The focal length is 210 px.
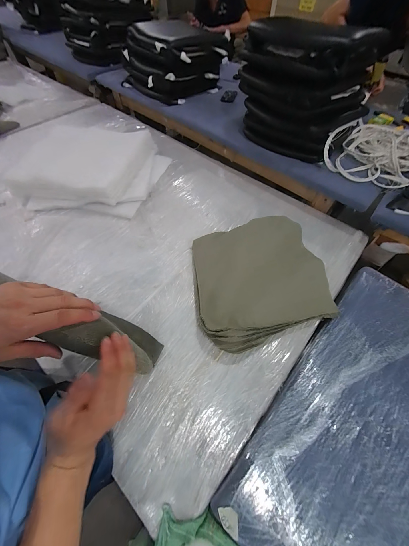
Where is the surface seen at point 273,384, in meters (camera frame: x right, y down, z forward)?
(0.198, 0.318, 0.598)

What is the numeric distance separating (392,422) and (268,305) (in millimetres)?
421

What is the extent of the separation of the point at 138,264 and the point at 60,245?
33.8 centimetres

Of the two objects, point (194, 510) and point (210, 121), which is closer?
point (194, 510)

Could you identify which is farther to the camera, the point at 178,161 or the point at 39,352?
the point at 178,161

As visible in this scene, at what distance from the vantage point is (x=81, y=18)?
1.418 metres

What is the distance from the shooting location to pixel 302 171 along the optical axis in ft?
3.128

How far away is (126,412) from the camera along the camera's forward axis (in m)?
0.560

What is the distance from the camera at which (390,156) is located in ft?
2.992

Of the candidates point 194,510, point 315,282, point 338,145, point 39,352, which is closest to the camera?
point 39,352

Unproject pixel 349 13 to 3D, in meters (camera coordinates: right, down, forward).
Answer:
(0.711, -1.268, 1.025)

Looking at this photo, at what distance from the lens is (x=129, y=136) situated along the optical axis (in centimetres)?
115.3

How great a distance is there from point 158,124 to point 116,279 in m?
1.199

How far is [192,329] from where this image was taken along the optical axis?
685mm

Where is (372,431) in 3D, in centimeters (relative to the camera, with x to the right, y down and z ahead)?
(42.5, 40.1, 53.1)

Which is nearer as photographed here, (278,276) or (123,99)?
(278,276)

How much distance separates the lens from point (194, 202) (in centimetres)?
101.2

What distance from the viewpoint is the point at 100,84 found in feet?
5.037

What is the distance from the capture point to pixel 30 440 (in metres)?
0.273

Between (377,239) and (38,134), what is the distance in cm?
197.1

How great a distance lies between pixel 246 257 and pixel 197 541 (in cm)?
73.5

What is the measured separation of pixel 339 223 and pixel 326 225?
0.076 meters

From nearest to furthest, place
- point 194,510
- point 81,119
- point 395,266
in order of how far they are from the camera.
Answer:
point 194,510 < point 81,119 < point 395,266
